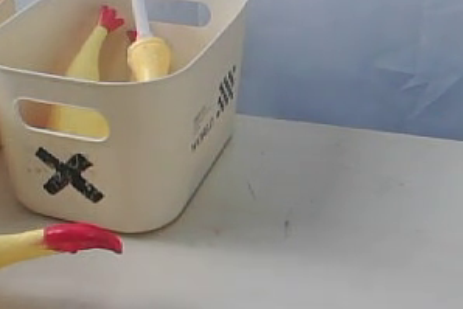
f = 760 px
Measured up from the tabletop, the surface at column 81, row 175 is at 60 millimeters.
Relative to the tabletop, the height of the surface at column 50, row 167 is 61 millimeters.
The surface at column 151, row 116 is 118 millimeters above the tabletop.
